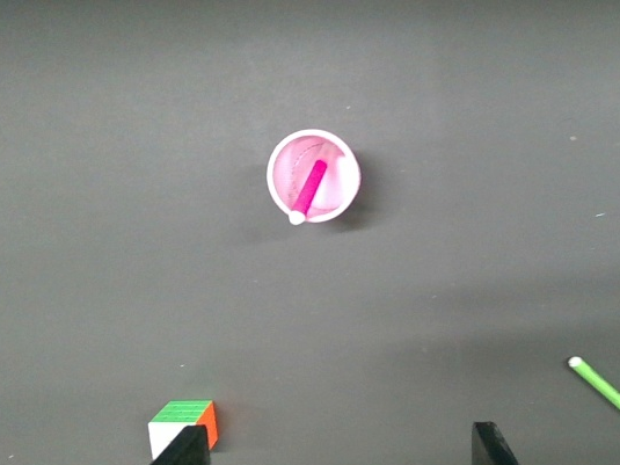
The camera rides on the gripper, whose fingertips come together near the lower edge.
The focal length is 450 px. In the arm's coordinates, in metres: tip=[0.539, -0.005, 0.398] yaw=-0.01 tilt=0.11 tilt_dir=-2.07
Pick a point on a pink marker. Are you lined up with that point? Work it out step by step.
Pink marker: pixel (301, 205)
Spot straight below the gripper: (379, 273)
Offset right in the image ≈ -0.073 m
Offset up in the image ≈ 0.086 m
Image right, in the arm's axes = (cos(yaw), sin(yaw)) = (cos(-0.01), sin(-0.01)) = (1.000, -0.010)
Image up, in the arm's axes = (-sin(yaw), cos(yaw)) = (0.010, 1.000)
Move = offset right × image right + offset up × image up = -0.073 × (1.000, -0.010) + 0.086 × (0.010, 1.000) = (-0.072, 0.087) m
Goal = tip + move = (0.539, -0.005) + (-0.072, 0.087) = (0.467, 0.082) m
Length of the move = √((-0.072)² + 0.087²) = 0.113 m
Lined up (within 0.02 m)? 0.113 ≥ 0.02, so no
